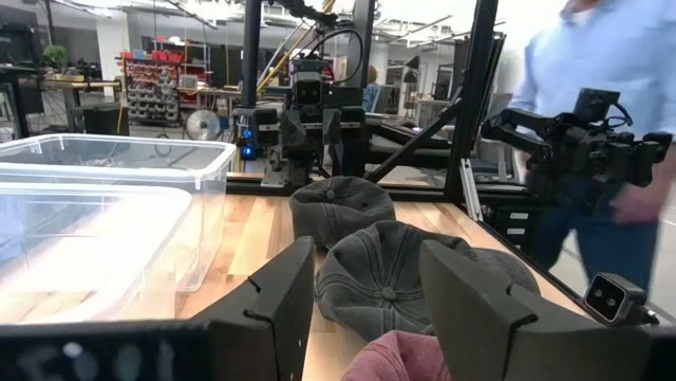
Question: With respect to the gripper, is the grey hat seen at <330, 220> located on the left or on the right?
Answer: I'd say left.

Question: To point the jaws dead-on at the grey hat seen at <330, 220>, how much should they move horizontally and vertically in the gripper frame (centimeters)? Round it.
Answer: Move the gripper 3 cm left and 15 cm down.

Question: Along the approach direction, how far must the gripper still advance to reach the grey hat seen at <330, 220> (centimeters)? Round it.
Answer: That'd be 35 cm.

